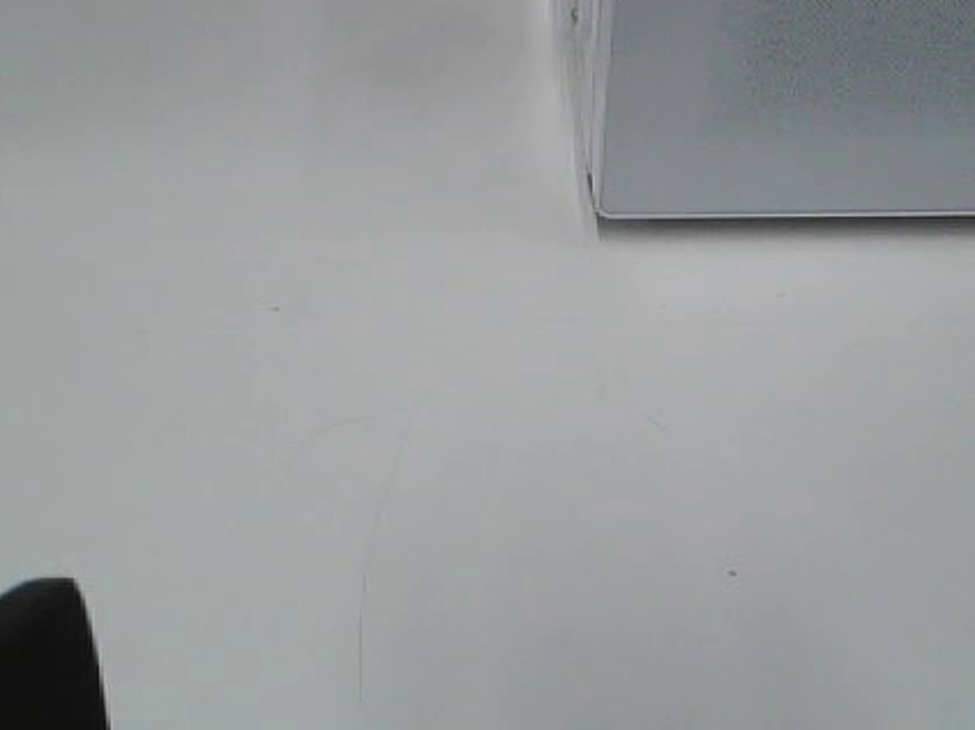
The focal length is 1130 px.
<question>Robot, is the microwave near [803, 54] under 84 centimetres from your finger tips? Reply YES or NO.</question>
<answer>YES</answer>
